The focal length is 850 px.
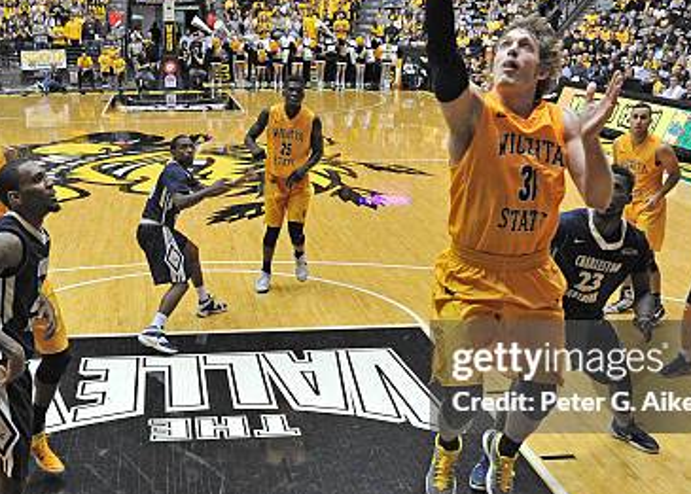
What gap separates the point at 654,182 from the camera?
6963mm

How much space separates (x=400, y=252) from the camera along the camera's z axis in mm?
8947

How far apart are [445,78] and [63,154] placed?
12351 millimetres

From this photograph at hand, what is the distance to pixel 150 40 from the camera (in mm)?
25082

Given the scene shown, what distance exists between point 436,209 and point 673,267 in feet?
10.3

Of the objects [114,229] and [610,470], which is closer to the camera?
[610,470]

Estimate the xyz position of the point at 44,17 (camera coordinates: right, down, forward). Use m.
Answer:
(-9.13, -6.94, 25.50)

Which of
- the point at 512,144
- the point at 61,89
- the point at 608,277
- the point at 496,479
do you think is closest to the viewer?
the point at 512,144

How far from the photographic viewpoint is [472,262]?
3434 mm

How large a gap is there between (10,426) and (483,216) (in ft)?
6.65

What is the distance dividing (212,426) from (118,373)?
3.49 feet

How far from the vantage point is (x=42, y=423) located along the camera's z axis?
450cm

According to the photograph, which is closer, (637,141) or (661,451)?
(661,451)

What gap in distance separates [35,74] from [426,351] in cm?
2131

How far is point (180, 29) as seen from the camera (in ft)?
83.9

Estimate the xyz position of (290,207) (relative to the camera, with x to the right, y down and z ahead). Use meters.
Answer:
(-0.50, -0.36, 7.68)

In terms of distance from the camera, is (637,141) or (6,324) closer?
(6,324)

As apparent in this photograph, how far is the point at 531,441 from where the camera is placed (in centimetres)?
517

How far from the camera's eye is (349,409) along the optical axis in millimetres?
5418

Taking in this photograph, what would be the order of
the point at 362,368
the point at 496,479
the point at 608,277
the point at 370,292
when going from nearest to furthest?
the point at 496,479
the point at 608,277
the point at 362,368
the point at 370,292

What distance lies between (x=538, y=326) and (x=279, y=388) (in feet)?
8.56

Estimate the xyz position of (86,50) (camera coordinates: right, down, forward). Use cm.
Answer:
(-763, -579, 2478)

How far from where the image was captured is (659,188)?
6.91 m
